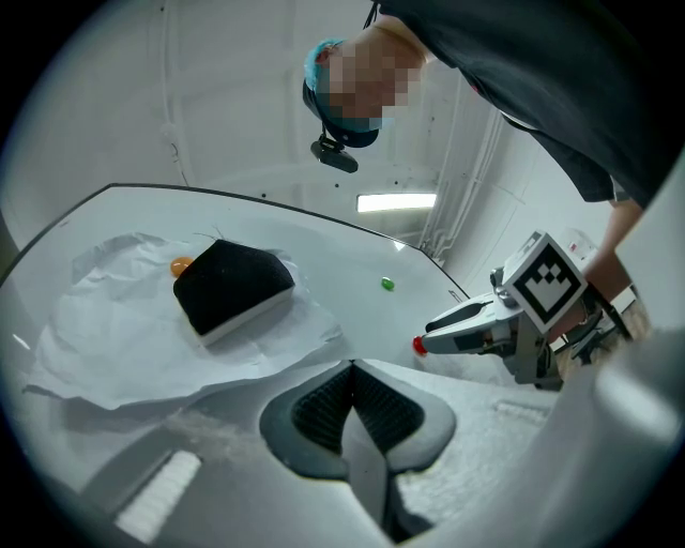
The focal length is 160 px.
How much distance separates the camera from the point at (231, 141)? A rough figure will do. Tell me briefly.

Estimated at 1.4 m.

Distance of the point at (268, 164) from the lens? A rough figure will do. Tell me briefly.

Approximately 1.8 m.

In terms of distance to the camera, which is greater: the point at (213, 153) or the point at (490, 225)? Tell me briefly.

the point at (490, 225)

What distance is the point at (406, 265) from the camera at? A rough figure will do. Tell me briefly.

About 0.5 m from the camera.

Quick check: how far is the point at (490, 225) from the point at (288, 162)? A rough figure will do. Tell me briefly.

Straight line: 3.6 m.

